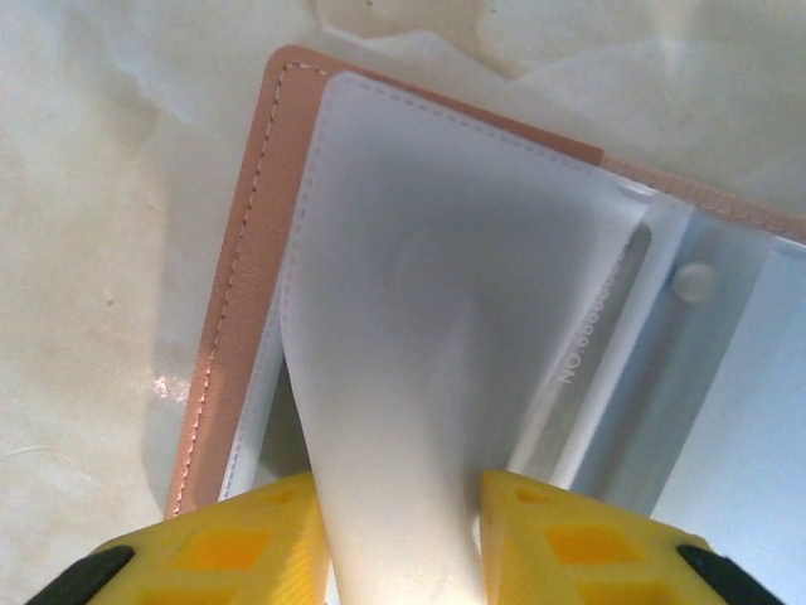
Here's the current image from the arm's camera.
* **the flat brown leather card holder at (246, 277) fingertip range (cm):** 5.1
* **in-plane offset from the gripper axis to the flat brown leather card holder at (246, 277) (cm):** left by 3.0, up by 3.7
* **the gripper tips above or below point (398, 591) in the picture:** above
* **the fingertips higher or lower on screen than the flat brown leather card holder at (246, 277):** lower
